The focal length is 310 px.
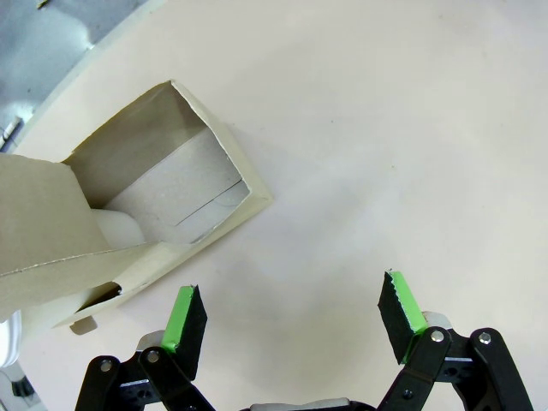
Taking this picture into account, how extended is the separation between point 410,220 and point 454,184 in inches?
1.95

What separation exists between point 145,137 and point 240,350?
0.187 m

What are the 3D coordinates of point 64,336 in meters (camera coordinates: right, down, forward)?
(-0.235, 0.142, 0.273)

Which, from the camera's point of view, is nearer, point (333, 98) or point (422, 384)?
point (422, 384)

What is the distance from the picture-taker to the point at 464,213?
0.221 m

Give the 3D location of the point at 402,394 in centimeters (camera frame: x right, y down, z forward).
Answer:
(3.3, 4.7, 6.5)

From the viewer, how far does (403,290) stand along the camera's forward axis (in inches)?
4.53

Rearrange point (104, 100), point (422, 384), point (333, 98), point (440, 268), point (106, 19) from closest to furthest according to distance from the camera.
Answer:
point (422, 384)
point (440, 268)
point (333, 98)
point (104, 100)
point (106, 19)

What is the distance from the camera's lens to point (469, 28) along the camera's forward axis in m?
0.226

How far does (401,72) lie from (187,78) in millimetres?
194

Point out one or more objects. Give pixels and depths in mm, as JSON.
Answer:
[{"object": "brown cardboard carrier", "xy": [163, 145], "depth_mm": 241}]

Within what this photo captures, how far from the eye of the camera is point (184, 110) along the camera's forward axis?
0.212m

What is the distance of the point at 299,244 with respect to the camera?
0.241 metres

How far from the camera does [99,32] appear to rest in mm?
1399

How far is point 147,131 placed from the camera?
20.8 cm

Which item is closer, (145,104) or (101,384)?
(101,384)

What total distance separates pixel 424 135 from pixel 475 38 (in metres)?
0.131

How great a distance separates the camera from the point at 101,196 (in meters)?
0.248
